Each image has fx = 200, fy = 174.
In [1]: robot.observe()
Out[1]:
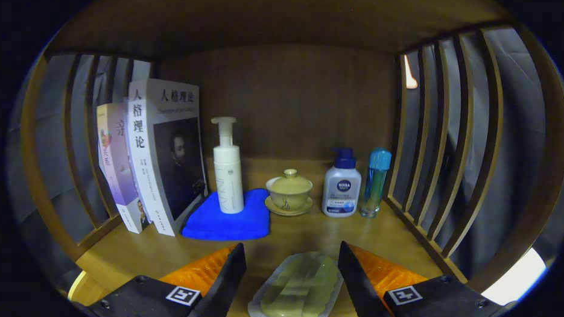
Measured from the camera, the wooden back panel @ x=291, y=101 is 365 millimeters away.
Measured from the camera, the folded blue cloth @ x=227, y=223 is 272 millimeters away.
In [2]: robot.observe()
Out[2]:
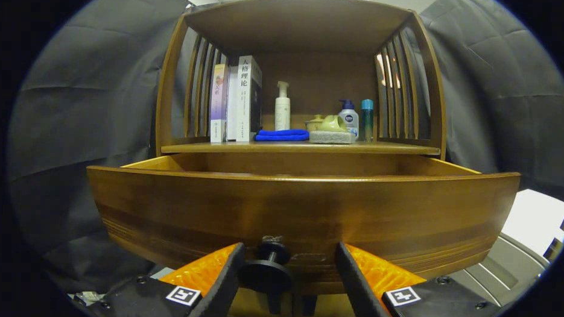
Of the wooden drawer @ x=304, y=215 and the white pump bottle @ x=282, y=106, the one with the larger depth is the white pump bottle.
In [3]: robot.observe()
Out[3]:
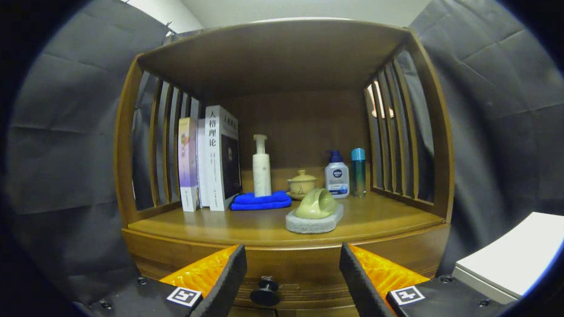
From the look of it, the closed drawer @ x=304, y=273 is 216 millimeters from the camera.
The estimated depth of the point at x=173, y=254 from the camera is 235 millimeters.
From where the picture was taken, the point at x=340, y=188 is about 476 millimeters away.
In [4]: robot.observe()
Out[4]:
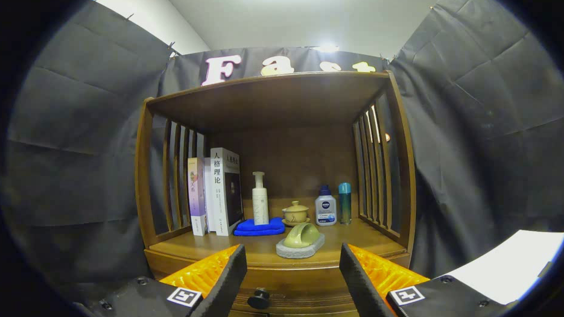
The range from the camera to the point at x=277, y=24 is 2163 millimeters.
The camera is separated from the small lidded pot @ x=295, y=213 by 543 millimeters.
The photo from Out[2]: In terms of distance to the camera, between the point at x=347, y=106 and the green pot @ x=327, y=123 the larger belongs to the point at x=347, y=106.
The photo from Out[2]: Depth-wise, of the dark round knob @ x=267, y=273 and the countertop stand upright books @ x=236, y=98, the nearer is the dark round knob.
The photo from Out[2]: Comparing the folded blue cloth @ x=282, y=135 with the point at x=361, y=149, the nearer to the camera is the point at x=361, y=149.
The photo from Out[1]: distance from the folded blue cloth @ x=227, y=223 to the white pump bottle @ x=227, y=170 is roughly 92 millimeters
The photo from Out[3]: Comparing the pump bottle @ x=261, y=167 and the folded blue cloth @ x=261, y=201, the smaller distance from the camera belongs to the folded blue cloth.
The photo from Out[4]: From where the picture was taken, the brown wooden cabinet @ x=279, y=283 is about 275 millimeters away.
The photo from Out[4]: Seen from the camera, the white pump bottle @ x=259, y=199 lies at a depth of 552 millimeters.
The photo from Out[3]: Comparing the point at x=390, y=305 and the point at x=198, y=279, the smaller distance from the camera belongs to the point at x=390, y=305.
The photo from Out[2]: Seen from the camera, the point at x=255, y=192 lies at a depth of 139 millimeters.
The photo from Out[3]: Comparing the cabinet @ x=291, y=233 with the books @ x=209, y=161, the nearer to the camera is the cabinet.
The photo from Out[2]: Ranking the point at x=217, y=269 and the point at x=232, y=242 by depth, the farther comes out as the point at x=232, y=242.
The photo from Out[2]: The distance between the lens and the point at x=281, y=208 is 138 millimeters.
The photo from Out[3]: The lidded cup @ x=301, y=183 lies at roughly 482 millimeters from the camera.
